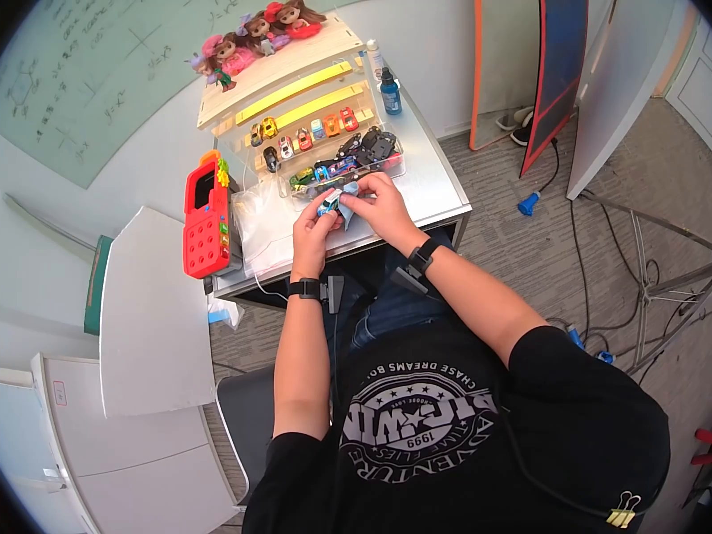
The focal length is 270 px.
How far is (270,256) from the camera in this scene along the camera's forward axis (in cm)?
54.3

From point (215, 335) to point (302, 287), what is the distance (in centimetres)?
120.4

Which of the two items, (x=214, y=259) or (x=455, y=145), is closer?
(x=214, y=259)

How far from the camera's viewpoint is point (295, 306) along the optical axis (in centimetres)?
44.9

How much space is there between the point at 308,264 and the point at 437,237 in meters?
0.333

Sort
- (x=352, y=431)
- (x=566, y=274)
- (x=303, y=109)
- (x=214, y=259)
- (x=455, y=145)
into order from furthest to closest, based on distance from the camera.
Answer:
(x=455, y=145), (x=566, y=274), (x=303, y=109), (x=214, y=259), (x=352, y=431)

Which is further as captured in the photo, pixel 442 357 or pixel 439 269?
pixel 439 269

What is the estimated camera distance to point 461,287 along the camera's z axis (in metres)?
0.400

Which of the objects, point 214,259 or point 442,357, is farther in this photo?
point 214,259

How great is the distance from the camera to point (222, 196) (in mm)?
542

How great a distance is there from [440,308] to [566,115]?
157.9 centimetres

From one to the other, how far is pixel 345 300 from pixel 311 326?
188 mm

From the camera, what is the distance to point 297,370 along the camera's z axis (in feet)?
1.300

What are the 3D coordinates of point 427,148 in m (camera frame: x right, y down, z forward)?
(0.155, -0.260, 0.545)

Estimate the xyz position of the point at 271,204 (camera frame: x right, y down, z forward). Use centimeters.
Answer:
(-18.7, -13.7, 57.7)

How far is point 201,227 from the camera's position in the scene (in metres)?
0.519

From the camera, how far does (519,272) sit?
1.085 meters

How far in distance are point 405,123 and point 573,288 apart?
3.629ft

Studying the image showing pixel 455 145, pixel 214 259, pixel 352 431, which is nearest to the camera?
pixel 352 431

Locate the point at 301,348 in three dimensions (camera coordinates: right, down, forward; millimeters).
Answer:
(-87, 129, 416)

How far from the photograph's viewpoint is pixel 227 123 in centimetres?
54.7

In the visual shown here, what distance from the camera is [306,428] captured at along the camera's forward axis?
331mm

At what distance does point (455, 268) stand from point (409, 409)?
0.729 ft
